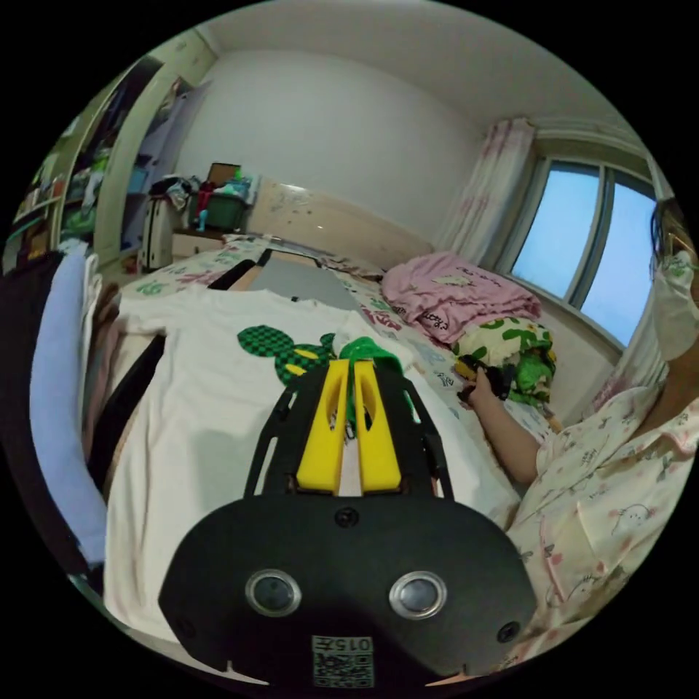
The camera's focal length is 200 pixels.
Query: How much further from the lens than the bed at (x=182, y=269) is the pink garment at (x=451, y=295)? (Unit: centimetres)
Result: 38 centimetres
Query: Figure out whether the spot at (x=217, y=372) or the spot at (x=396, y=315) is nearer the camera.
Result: the spot at (x=217, y=372)
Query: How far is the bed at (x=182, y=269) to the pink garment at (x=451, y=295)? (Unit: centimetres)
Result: 148 centimetres
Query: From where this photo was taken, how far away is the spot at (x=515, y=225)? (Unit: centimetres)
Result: 164 centimetres
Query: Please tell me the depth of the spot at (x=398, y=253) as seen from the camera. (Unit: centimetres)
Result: 254 centimetres
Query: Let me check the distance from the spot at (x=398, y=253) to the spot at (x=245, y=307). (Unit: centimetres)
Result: 252 centimetres
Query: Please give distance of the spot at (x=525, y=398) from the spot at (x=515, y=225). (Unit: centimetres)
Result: 214 centimetres
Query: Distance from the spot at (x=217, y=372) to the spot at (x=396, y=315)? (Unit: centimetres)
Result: 108 centimetres
